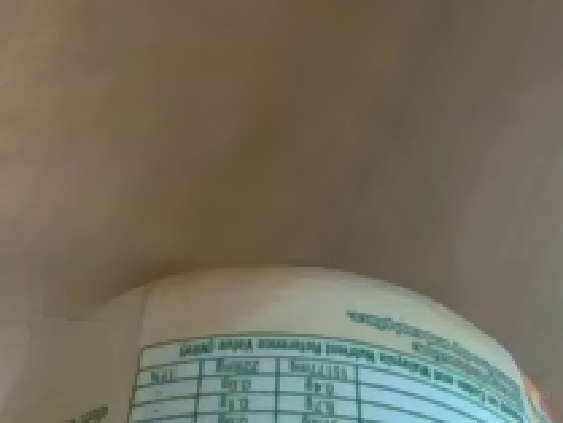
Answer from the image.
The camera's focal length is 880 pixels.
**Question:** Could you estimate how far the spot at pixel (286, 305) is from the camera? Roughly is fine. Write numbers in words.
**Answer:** Nine centimetres.

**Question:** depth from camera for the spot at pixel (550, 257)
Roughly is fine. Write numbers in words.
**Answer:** Fourteen centimetres.

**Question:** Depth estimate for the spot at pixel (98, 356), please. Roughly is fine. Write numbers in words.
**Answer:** Nine centimetres.

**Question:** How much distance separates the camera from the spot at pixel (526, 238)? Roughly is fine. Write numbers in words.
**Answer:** Fourteen centimetres.

